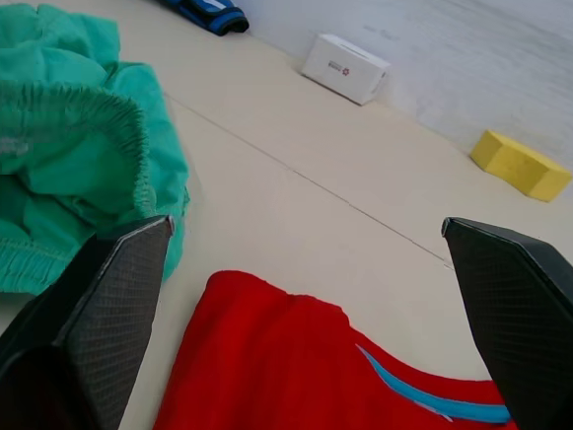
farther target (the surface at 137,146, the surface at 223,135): The surface at 223,135
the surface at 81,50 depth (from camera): 8.2 inches
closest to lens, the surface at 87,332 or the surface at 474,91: The surface at 87,332
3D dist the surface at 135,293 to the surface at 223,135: 12.3 inches
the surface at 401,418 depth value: 7.0 inches
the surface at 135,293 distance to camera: 3.1 inches
